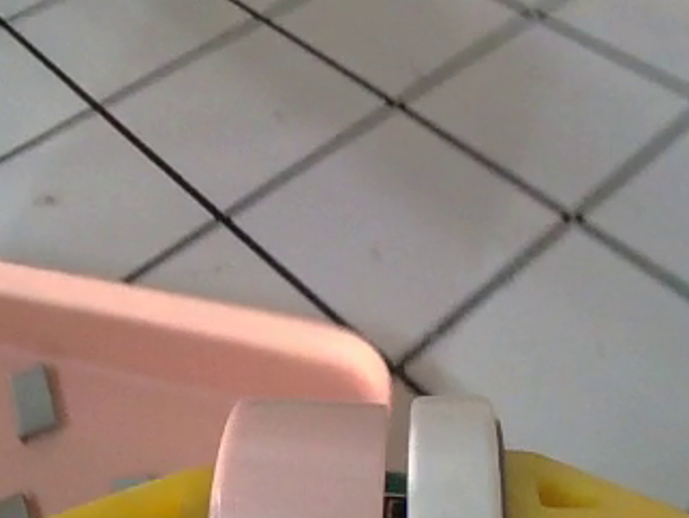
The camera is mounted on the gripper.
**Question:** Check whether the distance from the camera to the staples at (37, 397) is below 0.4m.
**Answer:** Yes

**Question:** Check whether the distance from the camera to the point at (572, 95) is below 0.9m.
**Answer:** Yes

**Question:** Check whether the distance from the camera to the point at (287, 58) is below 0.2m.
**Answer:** No

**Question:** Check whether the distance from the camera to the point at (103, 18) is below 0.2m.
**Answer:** No

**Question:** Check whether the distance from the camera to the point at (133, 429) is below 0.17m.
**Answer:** No

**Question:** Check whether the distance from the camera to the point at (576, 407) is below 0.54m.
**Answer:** Yes

